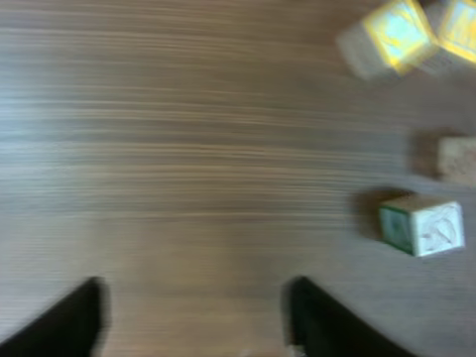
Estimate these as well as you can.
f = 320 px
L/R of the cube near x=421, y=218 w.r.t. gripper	right
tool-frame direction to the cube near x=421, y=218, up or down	down
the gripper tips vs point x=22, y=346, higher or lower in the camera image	higher
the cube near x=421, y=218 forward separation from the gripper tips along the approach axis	91 mm
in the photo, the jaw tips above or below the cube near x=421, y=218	below
